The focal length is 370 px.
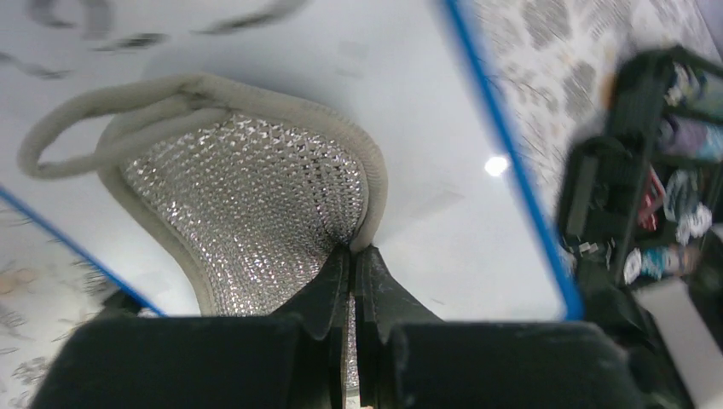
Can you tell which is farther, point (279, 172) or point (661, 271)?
point (661, 271)

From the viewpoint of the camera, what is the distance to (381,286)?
97 millimetres

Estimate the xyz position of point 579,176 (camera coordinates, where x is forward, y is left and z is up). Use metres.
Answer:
(0.399, -0.237, 0.035)

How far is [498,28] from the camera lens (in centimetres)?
31.7

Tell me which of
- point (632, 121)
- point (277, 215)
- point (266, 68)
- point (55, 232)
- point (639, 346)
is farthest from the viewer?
point (632, 121)

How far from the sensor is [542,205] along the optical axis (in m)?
0.403

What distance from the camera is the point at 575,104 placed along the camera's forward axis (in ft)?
1.290

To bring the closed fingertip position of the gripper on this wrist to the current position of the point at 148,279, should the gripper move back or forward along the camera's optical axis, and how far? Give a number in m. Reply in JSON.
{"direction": "forward", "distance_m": 0.053}

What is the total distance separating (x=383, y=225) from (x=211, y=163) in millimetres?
66

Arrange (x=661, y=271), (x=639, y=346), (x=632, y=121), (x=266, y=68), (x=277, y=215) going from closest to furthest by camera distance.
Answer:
1. (x=266, y=68)
2. (x=277, y=215)
3. (x=639, y=346)
4. (x=632, y=121)
5. (x=661, y=271)

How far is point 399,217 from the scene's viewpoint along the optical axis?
14.1cm

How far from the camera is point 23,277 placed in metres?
0.193

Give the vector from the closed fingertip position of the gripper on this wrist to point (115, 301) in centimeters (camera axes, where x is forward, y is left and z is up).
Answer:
(5.7, 13.9, -3.4)

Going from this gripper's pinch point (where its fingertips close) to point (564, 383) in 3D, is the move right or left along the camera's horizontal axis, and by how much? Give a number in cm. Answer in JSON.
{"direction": "right", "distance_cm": 1.9}

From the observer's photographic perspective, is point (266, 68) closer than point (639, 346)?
Yes

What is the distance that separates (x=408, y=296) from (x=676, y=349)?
0.500 ft

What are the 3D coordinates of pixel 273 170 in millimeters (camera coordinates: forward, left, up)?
(127, 31, 13)

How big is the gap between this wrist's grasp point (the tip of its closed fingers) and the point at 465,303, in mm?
54

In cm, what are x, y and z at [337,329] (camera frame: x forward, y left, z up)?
(6.7, 0.5, -2.2)

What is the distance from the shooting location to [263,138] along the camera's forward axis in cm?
12.0

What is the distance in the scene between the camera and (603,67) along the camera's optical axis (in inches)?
15.91

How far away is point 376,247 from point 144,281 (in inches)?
5.63

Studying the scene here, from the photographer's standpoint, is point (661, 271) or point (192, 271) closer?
point (192, 271)

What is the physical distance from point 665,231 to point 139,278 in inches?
22.02

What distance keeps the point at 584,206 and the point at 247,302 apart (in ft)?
1.271

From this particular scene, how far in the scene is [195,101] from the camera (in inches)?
4.55

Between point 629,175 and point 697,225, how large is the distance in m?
0.194
